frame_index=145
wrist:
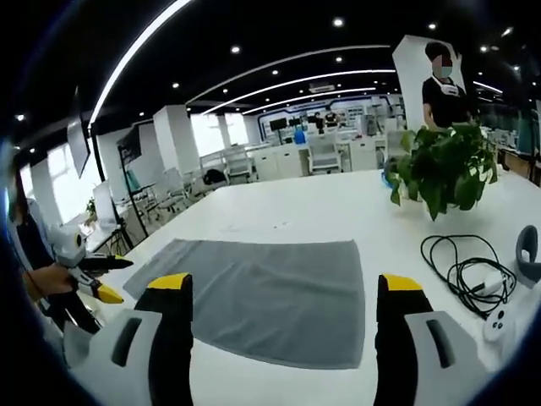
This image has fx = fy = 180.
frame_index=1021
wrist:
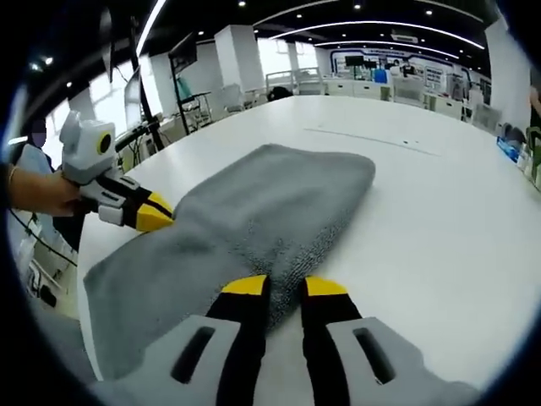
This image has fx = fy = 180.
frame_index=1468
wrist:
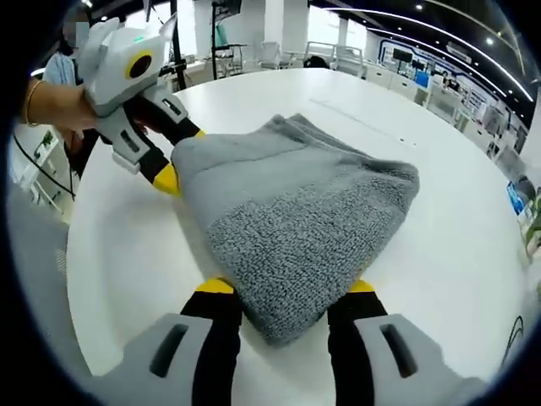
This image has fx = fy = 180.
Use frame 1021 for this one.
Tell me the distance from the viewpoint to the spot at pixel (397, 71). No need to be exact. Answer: 2.0 m
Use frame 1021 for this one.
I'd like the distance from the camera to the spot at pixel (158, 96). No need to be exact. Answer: 3.1 m
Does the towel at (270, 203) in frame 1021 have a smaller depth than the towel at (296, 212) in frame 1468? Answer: no
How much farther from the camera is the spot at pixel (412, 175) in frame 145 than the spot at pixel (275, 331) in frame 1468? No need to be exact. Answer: 0.3 m
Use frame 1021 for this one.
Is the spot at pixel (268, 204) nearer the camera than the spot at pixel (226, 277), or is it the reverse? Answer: the spot at pixel (226, 277)
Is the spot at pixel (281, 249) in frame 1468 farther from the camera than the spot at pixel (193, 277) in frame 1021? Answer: no
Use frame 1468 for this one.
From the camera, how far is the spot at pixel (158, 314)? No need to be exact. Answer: 0.1 m
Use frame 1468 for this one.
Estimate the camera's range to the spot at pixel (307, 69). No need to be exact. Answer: 0.8 m
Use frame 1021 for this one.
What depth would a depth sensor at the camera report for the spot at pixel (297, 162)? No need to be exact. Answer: 0.2 m
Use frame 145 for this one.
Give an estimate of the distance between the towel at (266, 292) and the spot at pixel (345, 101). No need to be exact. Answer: 6.7 m
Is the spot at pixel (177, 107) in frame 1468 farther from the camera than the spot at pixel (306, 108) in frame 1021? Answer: no
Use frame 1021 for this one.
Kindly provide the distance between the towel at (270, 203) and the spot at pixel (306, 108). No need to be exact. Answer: 0.5 m
